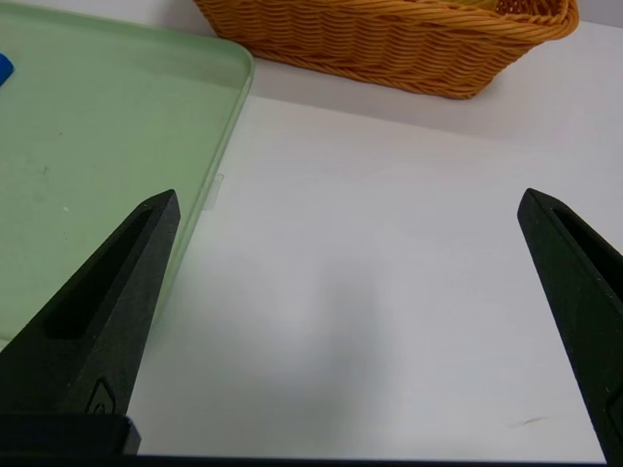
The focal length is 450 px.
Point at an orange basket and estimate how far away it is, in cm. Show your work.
Pixel: (358, 30)
Endpoints: (218, 35), (566, 35)
Apparent size = 566 - 218 = 348 px
Real size ≈ 25.2 cm
Depth = focal length × real size / apparent size = 450 × 25.2 / 348 = 32.6 cm
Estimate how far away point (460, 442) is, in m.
0.216
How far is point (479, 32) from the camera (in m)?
0.285
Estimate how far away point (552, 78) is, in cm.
39.5
